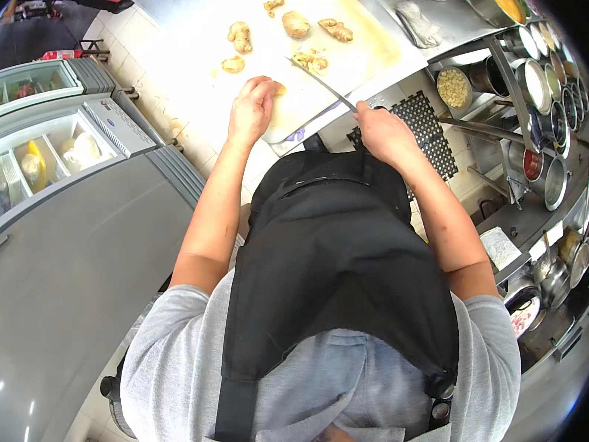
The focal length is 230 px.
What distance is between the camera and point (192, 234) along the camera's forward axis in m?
0.376

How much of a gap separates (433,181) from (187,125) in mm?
1492

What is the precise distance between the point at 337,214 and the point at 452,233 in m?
0.199

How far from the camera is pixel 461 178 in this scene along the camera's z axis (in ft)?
4.004

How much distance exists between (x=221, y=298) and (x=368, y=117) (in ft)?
1.103

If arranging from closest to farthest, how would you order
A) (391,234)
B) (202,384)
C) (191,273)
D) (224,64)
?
(202,384)
(391,234)
(191,273)
(224,64)

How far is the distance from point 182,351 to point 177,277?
0.605 ft

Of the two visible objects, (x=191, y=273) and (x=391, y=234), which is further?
(x=191, y=273)

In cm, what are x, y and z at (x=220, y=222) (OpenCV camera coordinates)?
(-13.2, 0.2, 38.8)

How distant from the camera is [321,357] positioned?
169 millimetres

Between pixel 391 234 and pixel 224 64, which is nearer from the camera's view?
pixel 391 234

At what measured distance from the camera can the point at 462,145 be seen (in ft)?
3.735

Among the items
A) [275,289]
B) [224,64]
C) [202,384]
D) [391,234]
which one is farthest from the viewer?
[224,64]

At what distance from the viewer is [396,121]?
12.40 inches

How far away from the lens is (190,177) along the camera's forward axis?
3.587 feet

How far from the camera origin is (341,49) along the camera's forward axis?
0.367m

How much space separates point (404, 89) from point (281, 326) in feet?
4.595

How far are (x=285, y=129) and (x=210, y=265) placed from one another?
0.320m

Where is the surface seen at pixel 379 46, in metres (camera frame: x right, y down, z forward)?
(0.189, -0.366, 0.345)

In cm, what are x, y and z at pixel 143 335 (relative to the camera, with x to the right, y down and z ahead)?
(-16.9, 13.0, 19.0)

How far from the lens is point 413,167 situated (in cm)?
30.2

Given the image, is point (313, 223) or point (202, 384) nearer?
point (202, 384)

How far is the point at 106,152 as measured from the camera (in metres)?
0.830
